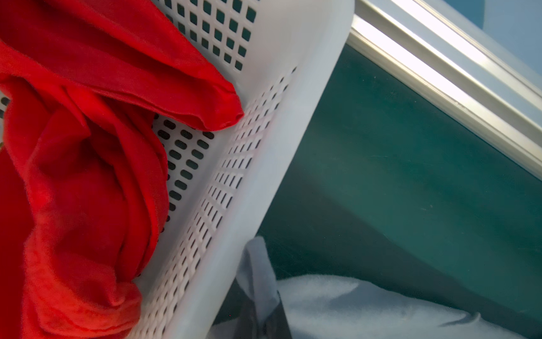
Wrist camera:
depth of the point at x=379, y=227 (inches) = 9
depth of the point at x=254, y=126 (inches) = 5
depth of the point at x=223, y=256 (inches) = 3
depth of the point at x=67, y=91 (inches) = 4
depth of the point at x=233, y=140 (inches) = 6
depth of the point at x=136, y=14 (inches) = 5
